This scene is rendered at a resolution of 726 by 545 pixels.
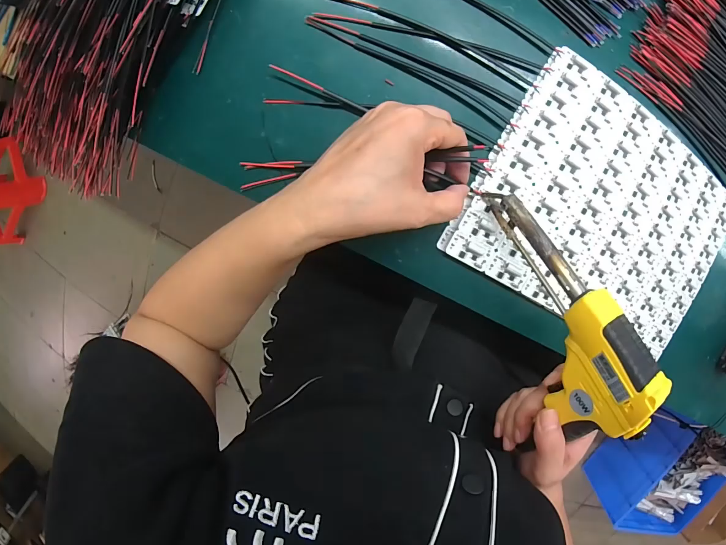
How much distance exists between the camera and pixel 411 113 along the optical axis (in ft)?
0.647

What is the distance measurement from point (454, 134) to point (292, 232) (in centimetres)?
11.2

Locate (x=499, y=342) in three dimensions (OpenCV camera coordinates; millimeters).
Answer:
(161, 84, 423)

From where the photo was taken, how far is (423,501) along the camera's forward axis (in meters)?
0.174

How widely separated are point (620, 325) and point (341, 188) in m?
0.173

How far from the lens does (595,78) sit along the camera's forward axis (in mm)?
229

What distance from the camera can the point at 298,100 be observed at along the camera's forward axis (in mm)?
264

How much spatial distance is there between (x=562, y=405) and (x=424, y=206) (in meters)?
0.158

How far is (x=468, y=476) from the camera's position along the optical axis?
0.627 ft

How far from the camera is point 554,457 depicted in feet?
0.685

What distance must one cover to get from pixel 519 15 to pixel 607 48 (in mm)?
82

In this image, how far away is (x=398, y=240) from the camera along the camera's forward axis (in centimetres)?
28.7

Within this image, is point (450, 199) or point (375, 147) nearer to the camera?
point (375, 147)

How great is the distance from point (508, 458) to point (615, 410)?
10.7 cm

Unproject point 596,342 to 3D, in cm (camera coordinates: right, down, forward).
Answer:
(12.8, 3.9, 17.8)

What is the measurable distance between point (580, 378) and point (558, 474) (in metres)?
0.083

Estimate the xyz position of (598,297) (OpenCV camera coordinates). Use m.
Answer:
(0.133, 0.013, 0.185)

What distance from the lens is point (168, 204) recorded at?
3.805ft

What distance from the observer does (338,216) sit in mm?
205
